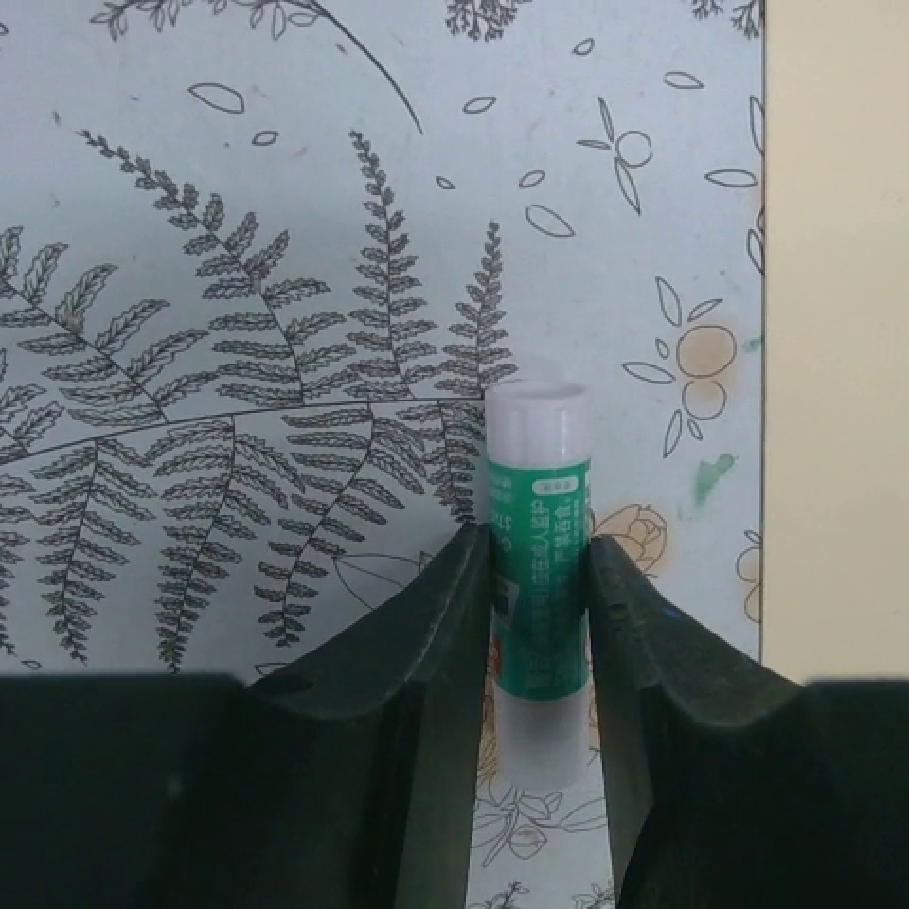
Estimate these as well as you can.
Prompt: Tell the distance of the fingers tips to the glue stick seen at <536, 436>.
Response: 0.029 m.

